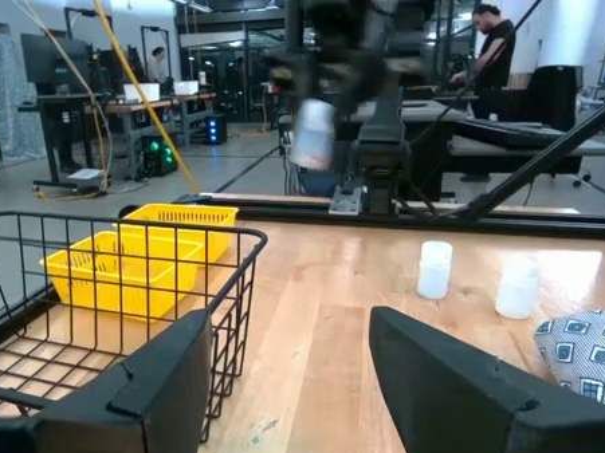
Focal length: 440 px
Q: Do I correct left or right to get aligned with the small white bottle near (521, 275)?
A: Right.
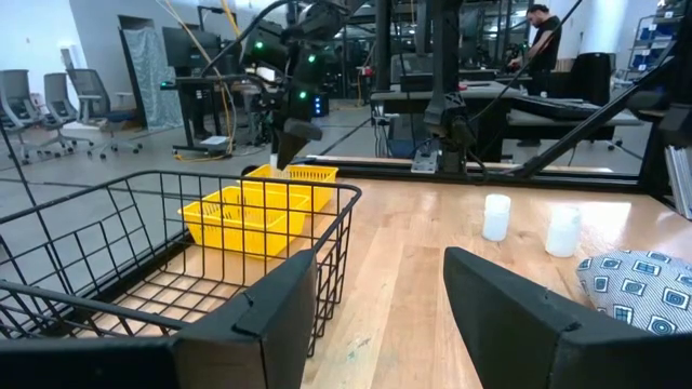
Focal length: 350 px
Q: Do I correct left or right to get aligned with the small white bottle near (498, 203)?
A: Right.
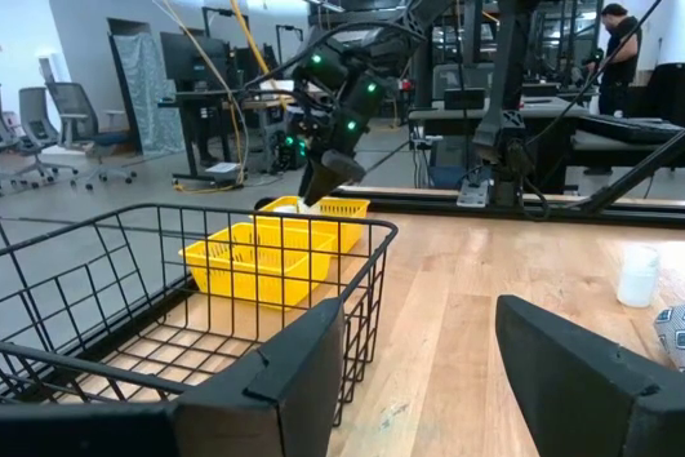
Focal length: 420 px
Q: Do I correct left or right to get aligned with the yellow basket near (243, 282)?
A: Left.
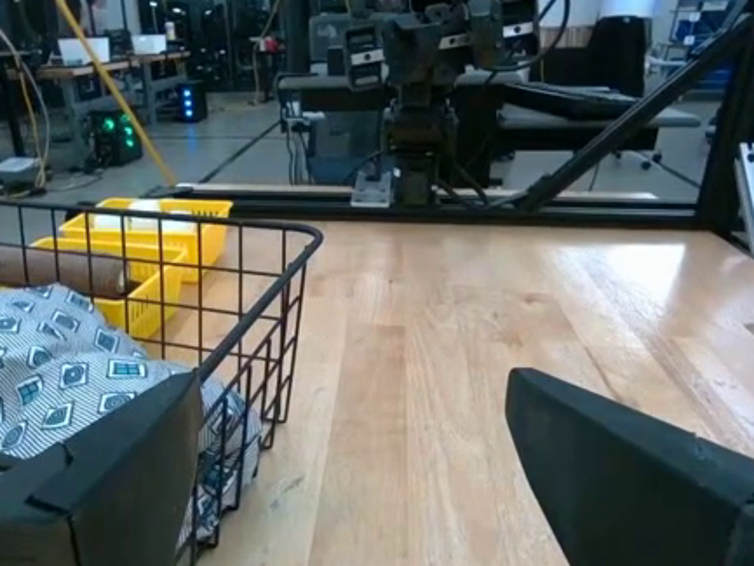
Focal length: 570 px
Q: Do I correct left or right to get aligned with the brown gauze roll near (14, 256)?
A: Left.
